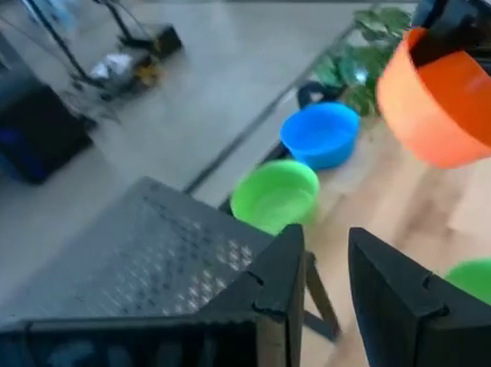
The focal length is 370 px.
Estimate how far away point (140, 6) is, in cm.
461.1
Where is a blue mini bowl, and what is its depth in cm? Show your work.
Position in the image: (320, 128)
Edge pixels: (280, 135), (356, 135)
Span in the image = 356 - 280 = 76 px
Real span ≈ 11.7 cm
Distance from the camera = focal length * real span / span in the image = 370 * 11.7 / 76 = 57.0 cm
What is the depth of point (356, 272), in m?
0.093
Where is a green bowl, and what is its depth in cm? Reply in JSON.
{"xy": [274, 196], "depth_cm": 54.5}
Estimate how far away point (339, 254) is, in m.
0.455
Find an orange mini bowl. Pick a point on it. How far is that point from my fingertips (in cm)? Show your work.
Where the fingertips would meet: at (329, 242), depth ≈ 11.0 cm
Orange mini bowl: at (451, 129), depth ≈ 25.3 cm
Forward = object depth - fingertip depth = 25.3 - 11.0 = 14.3 cm
Right of the fingertips ≈ 9.6 cm
Down from the fingertips ≈ -5.1 cm
Straight-line distance = sqrt(forward^2 + right^2 + down^2) = sqrt(14.3^2 + 9.6^2 + (-5.1)^2) = 18.0 cm
